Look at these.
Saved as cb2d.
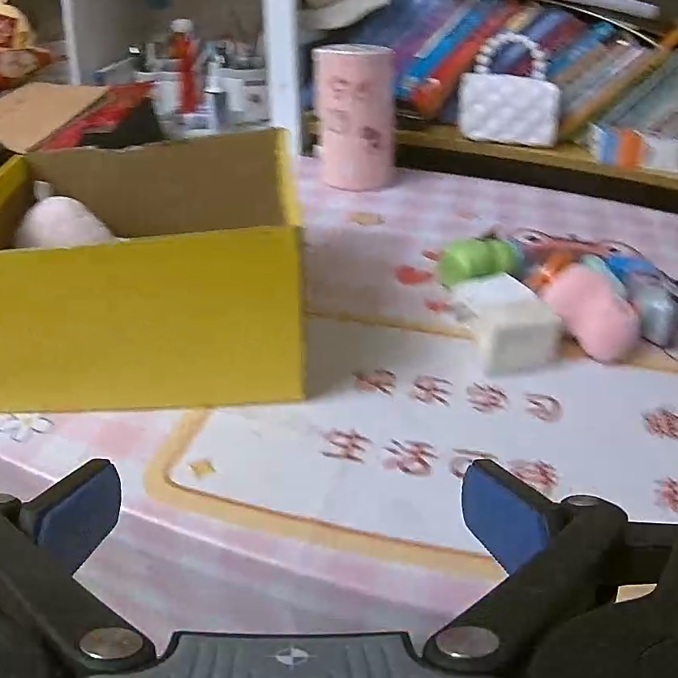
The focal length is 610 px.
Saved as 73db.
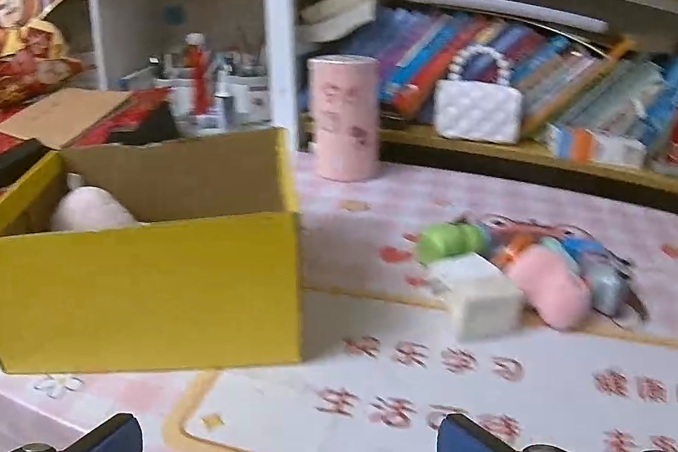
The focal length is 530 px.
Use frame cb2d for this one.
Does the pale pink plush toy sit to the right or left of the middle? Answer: right
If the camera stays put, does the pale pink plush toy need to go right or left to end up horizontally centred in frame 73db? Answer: left
